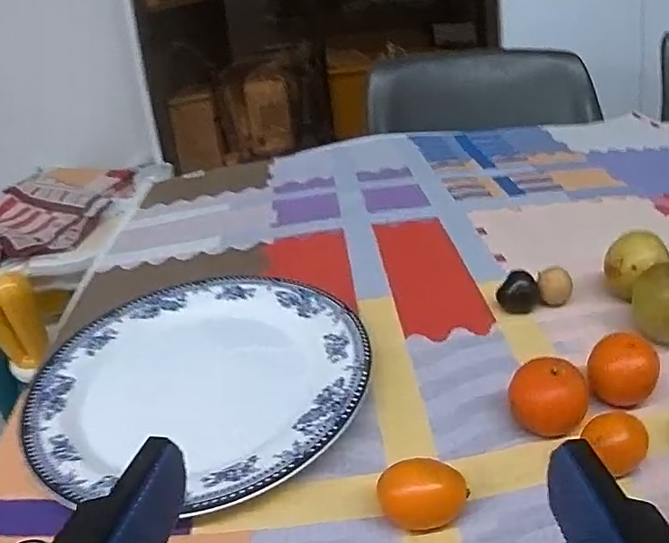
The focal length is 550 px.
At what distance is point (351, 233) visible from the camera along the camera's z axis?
487 millimetres

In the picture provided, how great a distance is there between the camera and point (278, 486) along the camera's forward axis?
0.249m

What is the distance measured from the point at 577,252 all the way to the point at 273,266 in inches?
9.72

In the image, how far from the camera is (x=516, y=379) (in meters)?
0.258

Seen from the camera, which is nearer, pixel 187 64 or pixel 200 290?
pixel 200 290

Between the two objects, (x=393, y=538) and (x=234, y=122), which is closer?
(x=393, y=538)

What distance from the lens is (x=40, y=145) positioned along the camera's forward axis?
5.151ft

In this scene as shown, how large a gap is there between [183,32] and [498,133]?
924 mm

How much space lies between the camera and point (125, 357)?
0.352 m

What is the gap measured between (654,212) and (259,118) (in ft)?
3.674

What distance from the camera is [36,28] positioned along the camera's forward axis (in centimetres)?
139.4

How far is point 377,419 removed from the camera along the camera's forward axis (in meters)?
0.283

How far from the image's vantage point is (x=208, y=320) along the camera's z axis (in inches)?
14.98

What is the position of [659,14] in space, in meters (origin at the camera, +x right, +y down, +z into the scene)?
(0.802, -0.662, 1.102)

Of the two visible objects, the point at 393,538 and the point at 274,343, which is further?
the point at 274,343

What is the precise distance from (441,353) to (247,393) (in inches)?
4.62

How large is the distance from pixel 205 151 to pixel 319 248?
103.6 centimetres

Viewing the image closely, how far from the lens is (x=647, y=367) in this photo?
0.245 m

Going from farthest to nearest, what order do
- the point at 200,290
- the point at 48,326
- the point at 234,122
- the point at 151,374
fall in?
the point at 234,122 → the point at 48,326 → the point at 200,290 → the point at 151,374

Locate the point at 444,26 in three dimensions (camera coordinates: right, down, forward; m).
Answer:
(0.285, -0.659, 1.352)

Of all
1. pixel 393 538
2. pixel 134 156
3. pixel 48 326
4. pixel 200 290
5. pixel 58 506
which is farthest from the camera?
pixel 134 156

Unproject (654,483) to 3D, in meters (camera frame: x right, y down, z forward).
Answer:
(0.149, 0.098, 0.213)

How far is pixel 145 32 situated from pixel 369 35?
0.560m
